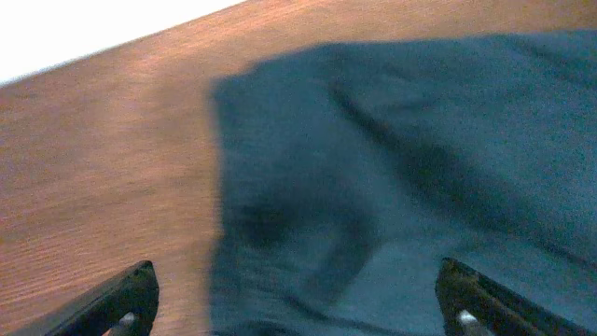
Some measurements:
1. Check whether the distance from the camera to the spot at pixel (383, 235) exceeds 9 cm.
Yes
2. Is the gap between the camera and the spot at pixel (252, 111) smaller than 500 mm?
Yes
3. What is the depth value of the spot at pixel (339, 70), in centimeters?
Depth: 18.6 cm.
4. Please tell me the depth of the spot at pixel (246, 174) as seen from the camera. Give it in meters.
Its depth is about 0.180 m.
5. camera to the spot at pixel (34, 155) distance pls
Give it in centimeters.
20.3 cm, roughly.
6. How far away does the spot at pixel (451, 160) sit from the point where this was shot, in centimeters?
Estimated at 16.7 cm.
